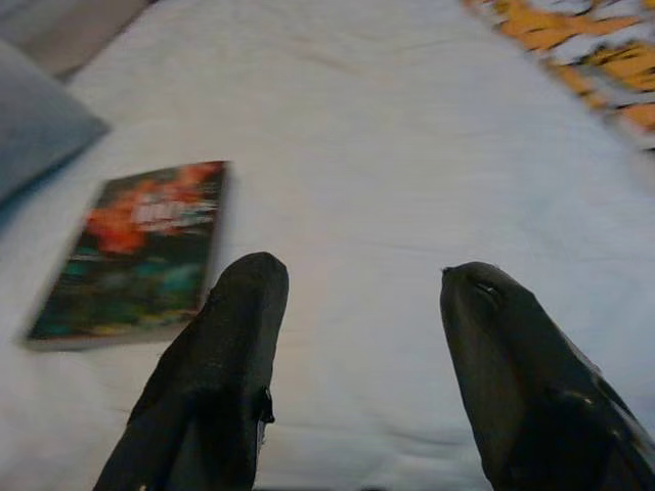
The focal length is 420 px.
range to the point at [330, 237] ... 15.1 in
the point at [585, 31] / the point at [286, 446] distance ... 29.3 in
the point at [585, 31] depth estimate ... 25.7 in
